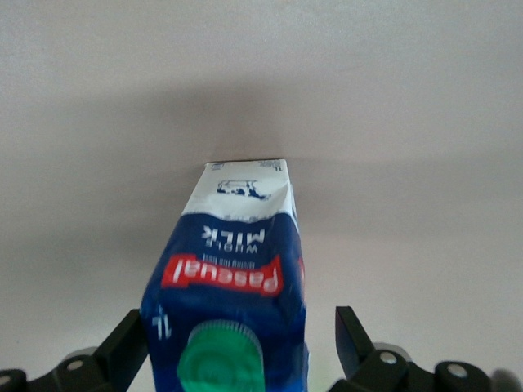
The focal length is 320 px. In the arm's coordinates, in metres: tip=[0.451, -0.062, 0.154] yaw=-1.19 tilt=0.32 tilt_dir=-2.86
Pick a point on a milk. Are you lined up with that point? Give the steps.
Milk: pixel (231, 294)
Spot straight below the gripper: (255, 192)
Offset right in the picture ≈ -0.002 m
Offset up in the picture ≈ 0.030 m (measured in the arm's xy plane; from this camera angle, the point appears below the landing spot)
Picture right, in the arm's axes = (cos(yaw), sin(yaw)) = (cos(-1.19), sin(-1.19)) = (0.372, -0.928)
Picture up, in the arm's axes = (-sin(yaw), cos(yaw)) = (0.928, 0.372)
Move = offset right · picture right + offset up · picture up = -0.002 · (0.372, -0.928) + 0.030 · (0.928, 0.372) = (0.027, 0.013) m
Target = tip + move = (0.451, -0.062) + (0.027, 0.013) = (0.478, -0.049) m
Distance to move = √(0.027² + 0.013²) = 0.030 m
Lined up (within 0.02 m)? 0.030 ≥ 0.02, so no
